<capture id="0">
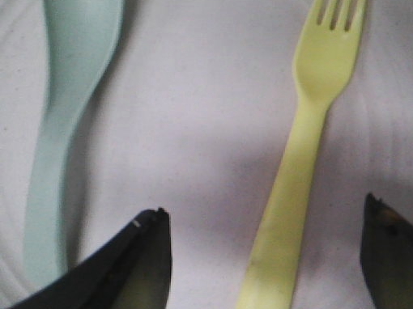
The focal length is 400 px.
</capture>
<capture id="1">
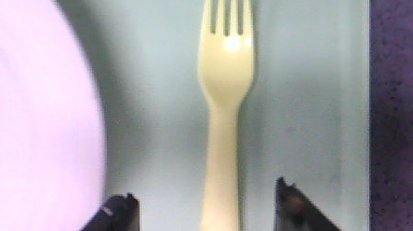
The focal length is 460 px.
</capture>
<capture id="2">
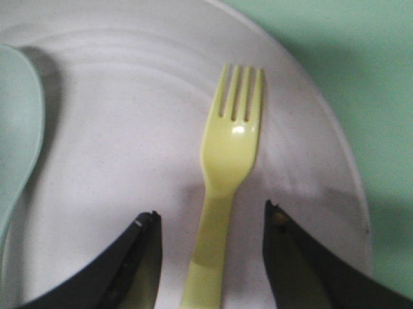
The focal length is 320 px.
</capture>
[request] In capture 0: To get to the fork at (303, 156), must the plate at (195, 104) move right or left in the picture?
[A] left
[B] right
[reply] [B] right
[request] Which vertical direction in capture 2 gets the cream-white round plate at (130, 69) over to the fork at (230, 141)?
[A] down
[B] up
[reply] [A] down
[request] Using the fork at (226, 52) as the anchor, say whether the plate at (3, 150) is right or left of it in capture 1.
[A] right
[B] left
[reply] [B] left
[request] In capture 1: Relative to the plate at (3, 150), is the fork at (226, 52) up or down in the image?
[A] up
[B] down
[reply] [A] up
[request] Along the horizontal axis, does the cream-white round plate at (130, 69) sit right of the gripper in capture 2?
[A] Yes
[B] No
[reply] [B] No
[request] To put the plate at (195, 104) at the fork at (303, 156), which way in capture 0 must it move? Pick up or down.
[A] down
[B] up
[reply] [A] down
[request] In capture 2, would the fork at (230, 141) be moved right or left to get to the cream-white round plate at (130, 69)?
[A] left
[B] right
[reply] [A] left
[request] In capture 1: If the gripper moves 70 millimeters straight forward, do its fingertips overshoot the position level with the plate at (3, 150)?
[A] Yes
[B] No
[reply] [B] No
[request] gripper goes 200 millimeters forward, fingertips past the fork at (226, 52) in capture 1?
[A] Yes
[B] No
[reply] [A] Yes
